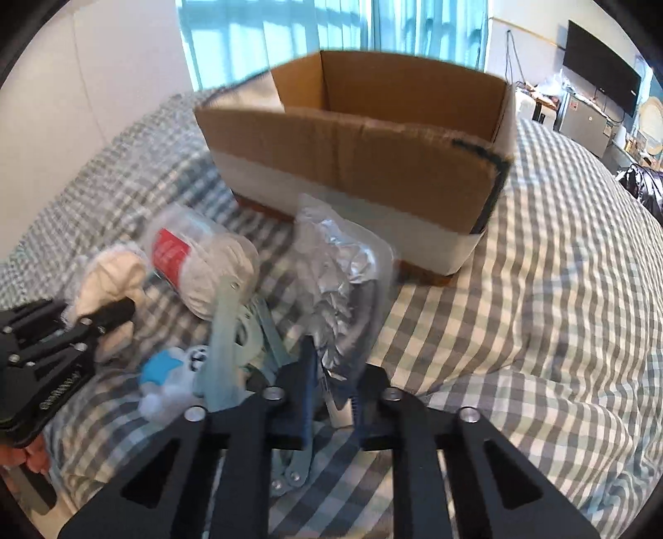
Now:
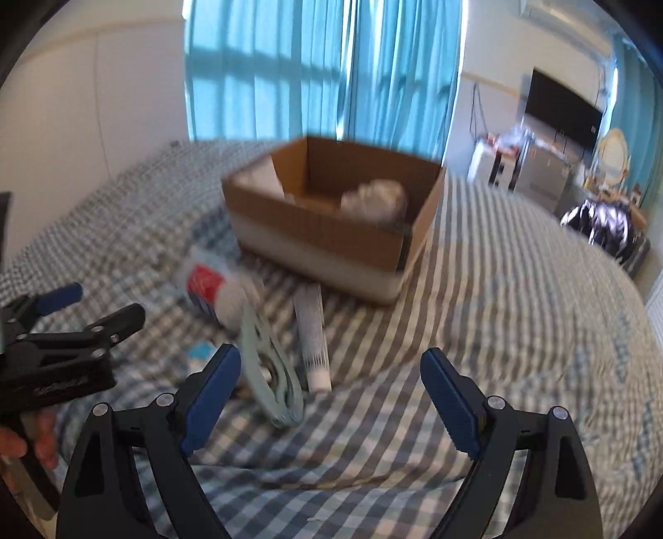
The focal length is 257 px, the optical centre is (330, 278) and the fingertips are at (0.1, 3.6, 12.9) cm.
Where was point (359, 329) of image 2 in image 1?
[404, 319]
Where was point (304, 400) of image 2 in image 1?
[315, 442]
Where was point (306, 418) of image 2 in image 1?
[314, 478]
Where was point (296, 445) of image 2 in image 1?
[295, 523]
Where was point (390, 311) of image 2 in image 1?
[451, 289]
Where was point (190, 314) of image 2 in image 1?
[166, 297]
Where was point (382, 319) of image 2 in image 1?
[440, 302]
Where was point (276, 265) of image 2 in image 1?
[281, 218]
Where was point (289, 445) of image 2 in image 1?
[284, 522]
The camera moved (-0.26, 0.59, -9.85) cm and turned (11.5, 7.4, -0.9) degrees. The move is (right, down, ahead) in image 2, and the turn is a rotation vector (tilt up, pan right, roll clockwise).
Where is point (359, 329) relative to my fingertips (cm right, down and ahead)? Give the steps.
In image 1: (404, 319)
Lens distortion: small
With the camera's turn undone = (404, 319) rotated by (-11.5, -7.4, 0.9) degrees = (371, 373)
Parallax in y = 373 - 329 = 44 px
Pixels from centre = 373 - 278 = 95 px
Depth = (focal length * move down - pixels from centre * move ahead) / parallax = (257 * 0.59 - 95 * (-9.85)) / 44 = (151.63 - (-935.75)) / 44 = 1087.38 / 44 = 24.7 cm
Right of the camera = (x - centre x) * depth / focal length = (359 - 330) * 24.7 / 257 = 2.8 cm
Down from the camera = (y - centre y) * depth / focal length = (329 - 278) * 24.7 / 257 = 4.9 cm
Offset = (right, down, depth) - fingertips = (2.8, 4.9, 24.7) - (0.1, 3.6, 12.9) = (2.7, 1.3, 11.8) cm
Would the fingertips close on that exact spot? no
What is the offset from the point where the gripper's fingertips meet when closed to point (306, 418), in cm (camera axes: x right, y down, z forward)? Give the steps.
In image 1: (314, 478)
Lens distortion: too large to triangulate
Depth by eye ~ 17.0 cm
Right of the camera ~ -1.8 cm
Down from the camera ~ 10.5 cm
Offset = (right, down, depth) - fingertips = (-1.8, 10.5, 17.0) - (0.1, 3.6, 12.9) = (-1.9, 6.9, 4.1) cm
Would the fingertips close on that exact spot? no
